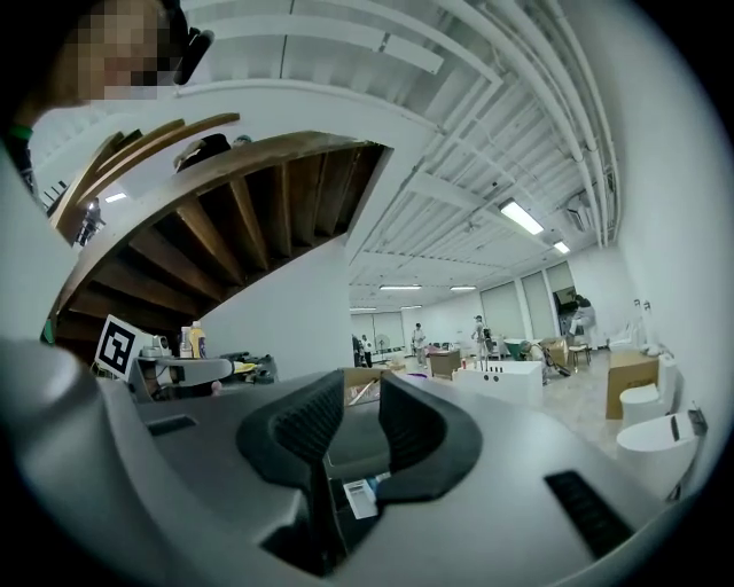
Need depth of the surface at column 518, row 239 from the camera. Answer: approximately 2.72 metres
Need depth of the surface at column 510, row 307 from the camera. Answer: approximately 4.18 metres
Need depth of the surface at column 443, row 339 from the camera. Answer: approximately 5.17 metres
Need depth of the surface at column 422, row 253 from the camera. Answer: approximately 3.22 metres
